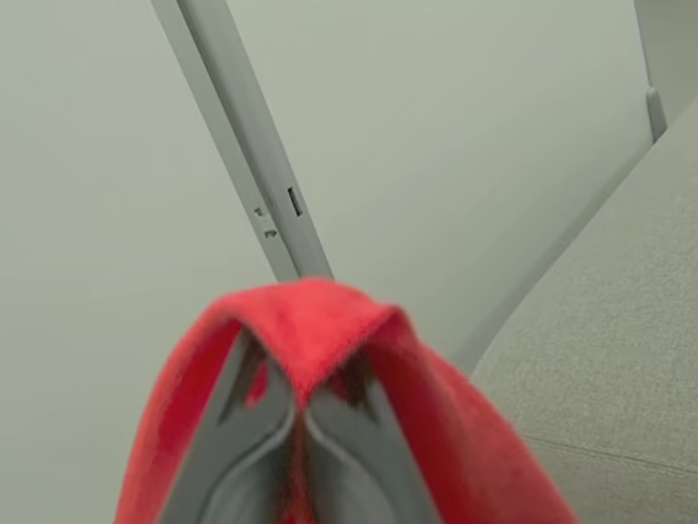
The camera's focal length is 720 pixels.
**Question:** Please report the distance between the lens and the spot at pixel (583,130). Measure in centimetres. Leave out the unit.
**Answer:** 127.6

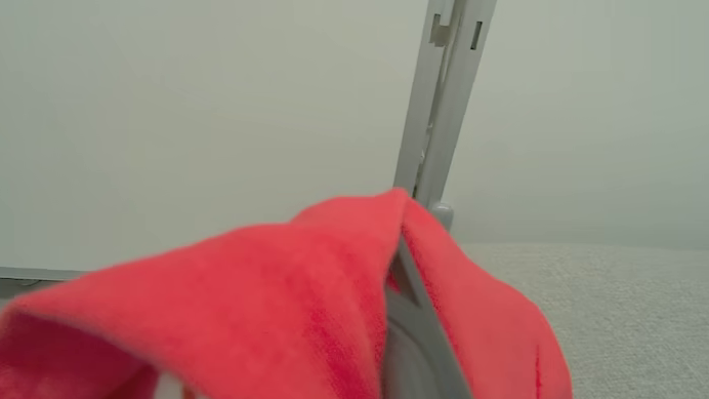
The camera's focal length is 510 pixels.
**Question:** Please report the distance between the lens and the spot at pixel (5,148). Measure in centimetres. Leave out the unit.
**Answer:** 62.5

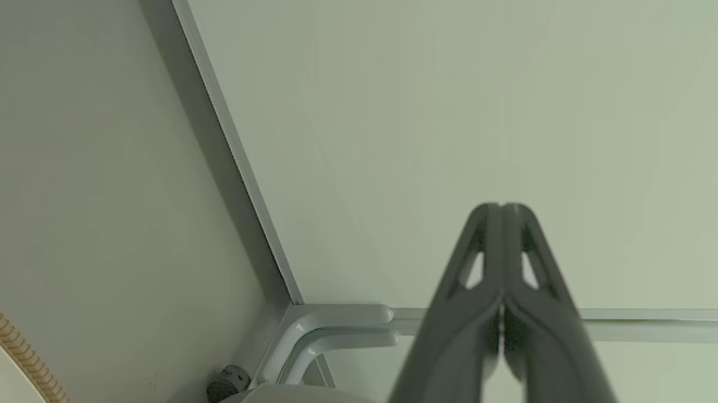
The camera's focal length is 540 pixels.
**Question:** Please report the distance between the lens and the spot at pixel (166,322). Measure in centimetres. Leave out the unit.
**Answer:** 78.0

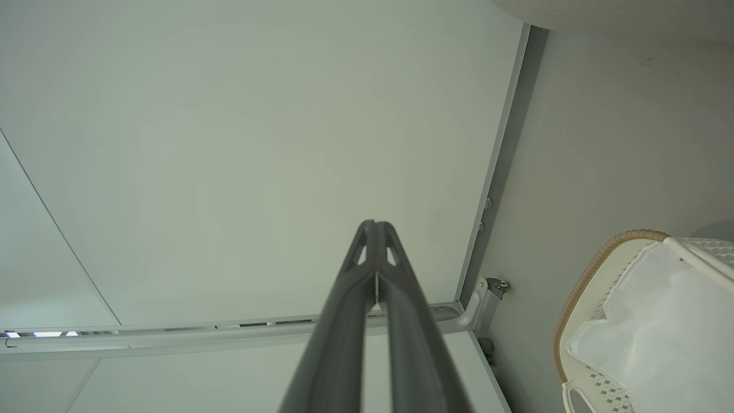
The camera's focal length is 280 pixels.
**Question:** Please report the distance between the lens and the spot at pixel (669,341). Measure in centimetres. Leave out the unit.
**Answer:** 35.5

